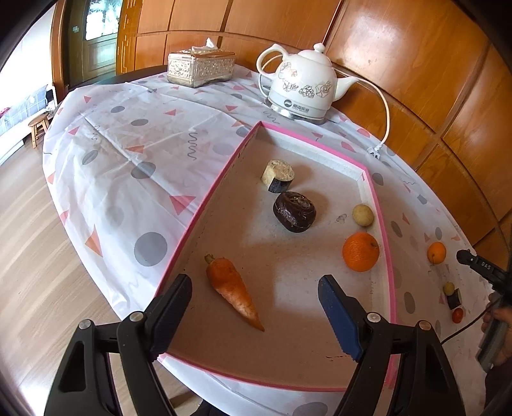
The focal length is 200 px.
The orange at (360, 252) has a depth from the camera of 15.9 cm.
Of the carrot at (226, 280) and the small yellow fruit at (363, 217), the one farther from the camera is the small yellow fruit.
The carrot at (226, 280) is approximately 1.6 cm in width.
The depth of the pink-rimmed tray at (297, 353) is 12.2 cm.
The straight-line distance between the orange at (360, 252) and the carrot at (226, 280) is 11.9 cm.
